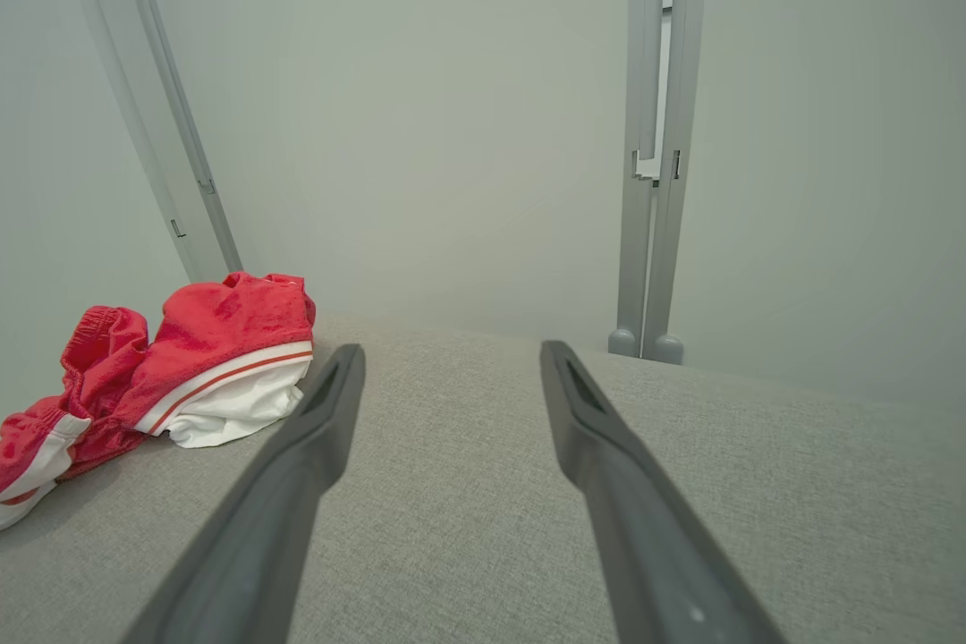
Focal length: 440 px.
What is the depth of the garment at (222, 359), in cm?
37.7
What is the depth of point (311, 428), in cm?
8.3
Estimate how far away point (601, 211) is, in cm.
62.9
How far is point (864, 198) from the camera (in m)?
0.47
